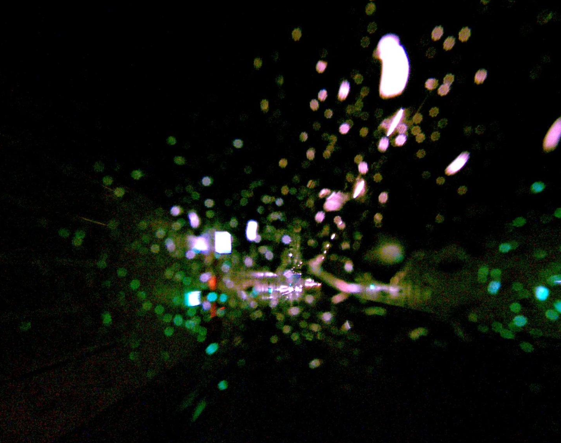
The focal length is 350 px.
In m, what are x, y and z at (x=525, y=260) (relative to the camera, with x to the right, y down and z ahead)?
(6.85, 1.06, 9.56)

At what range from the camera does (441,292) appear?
15.5 m

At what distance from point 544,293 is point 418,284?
10408 mm

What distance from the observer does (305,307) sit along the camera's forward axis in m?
26.0

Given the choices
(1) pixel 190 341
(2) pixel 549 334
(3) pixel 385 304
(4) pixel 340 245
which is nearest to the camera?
(1) pixel 190 341

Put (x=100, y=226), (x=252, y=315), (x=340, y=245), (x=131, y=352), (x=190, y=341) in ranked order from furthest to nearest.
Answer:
(x=340, y=245)
(x=252, y=315)
(x=190, y=341)
(x=131, y=352)
(x=100, y=226)

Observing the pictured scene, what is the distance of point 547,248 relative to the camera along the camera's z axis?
8707 millimetres

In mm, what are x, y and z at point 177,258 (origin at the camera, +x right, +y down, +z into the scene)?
(-2110, 757, 7351)

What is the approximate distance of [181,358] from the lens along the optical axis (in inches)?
279

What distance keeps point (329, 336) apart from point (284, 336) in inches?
61.5

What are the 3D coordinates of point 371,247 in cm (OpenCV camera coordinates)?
(863, 247, 3351)

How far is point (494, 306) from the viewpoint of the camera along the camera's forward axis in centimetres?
1094

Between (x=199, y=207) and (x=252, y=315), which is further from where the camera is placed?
(x=252, y=315)

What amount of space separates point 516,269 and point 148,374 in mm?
10093

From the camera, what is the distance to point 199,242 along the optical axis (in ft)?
29.6

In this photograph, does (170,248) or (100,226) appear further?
(170,248)

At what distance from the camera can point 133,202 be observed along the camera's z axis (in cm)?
564

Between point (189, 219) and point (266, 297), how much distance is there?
66.2ft

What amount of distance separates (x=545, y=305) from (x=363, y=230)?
13.9 meters

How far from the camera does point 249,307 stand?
17.5 metres

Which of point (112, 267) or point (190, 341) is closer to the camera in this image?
point (112, 267)

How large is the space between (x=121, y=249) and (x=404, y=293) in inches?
775

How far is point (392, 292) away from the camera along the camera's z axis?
972 inches
